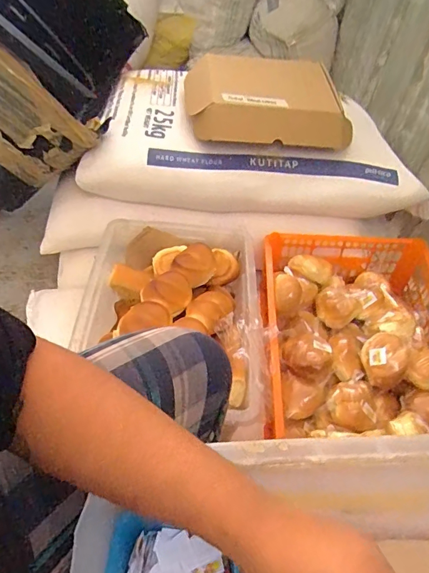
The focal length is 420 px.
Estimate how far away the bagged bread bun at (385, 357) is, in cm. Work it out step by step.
Edge pixels: (385, 332), (385, 390)
Real size ≈ 9.3 cm
Apparent size = 390 - 332 = 58 px
Distance = focal length * real size / apparent size = 420 * 9.3 / 58 = 67.3 cm
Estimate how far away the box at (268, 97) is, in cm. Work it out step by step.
Edge pixels: (183, 96), (343, 107)
Real size ≈ 33.0 cm
Apparent size = sqrt((343 - 183)^2 + (107 - 96)^2) = 160 px
Distance = focal length * real size / apparent size = 420 * 33.0 / 160 = 86.6 cm
